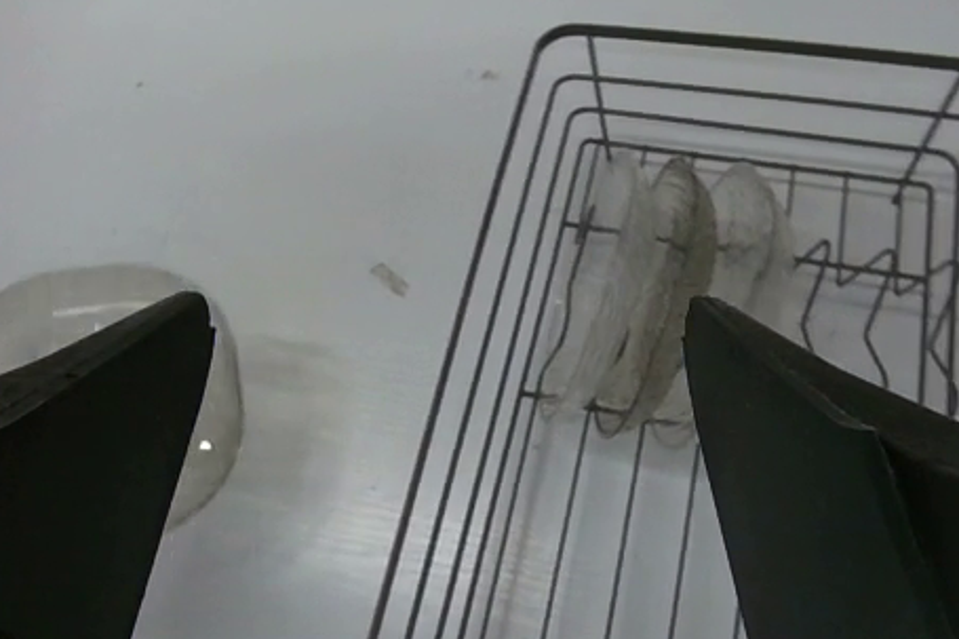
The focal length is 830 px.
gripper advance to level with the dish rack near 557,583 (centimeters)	5
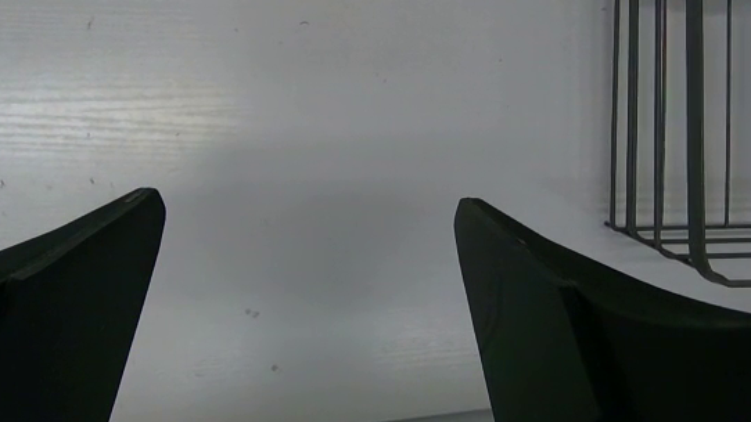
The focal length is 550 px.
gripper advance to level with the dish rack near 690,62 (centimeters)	15
